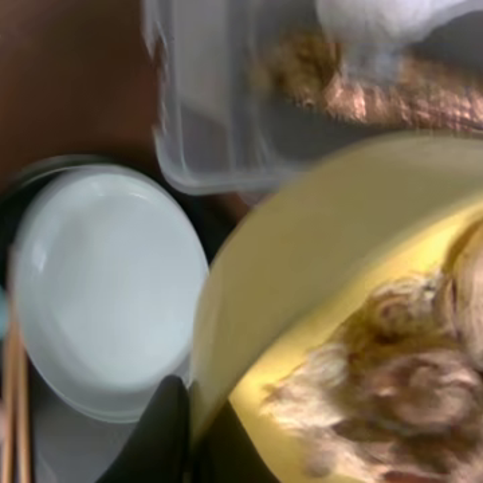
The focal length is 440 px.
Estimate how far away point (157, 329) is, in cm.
32.3
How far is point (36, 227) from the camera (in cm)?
36.7
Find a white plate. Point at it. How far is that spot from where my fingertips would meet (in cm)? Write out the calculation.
Where the fingertips would meet: at (188, 400), depth ≈ 9.5 cm
White plate: at (110, 274), depth ≈ 34.1 cm
Ahead = object depth - fingertip depth = 34.1 - 9.5 = 24.6 cm
Right of the fingertips ≈ -6.1 cm
Down from the fingertips ≈ -0.8 cm
Straight-line distance = √(ahead² + right² + down²) = √(24.6² + (-6.1)² + (-0.8)²) = 25.4 cm
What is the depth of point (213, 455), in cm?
6.1
